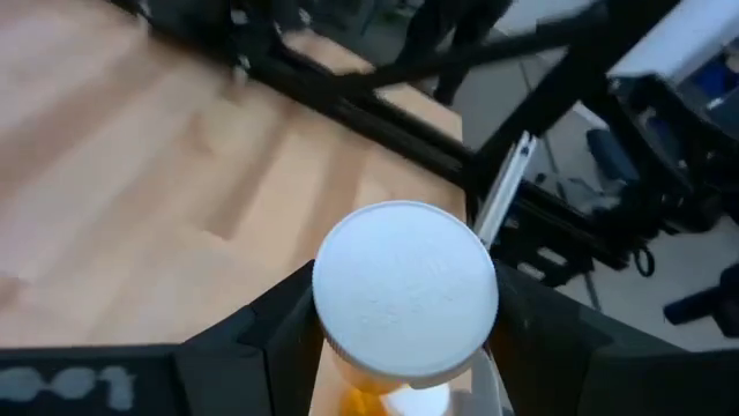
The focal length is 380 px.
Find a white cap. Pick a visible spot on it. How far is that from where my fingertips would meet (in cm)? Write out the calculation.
Where the fingertips would meet: at (407, 277), depth ≈ 11.0 cm
White cap: at (407, 287), depth ≈ 8.6 cm
Ahead = object depth − fingertip depth = 8.6 − 11.0 = -2.4 cm
Right of the fingertips ≈ -0.2 cm
Down from the fingertips ≈ -0.2 cm
Straight-line distance = √(ahead² + right² + down²) = √((-2.4)² + (-0.2)² + (-0.2)²) = 2.4 cm
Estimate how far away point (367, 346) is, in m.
0.079
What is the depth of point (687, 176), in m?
0.480
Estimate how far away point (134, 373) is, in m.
0.035
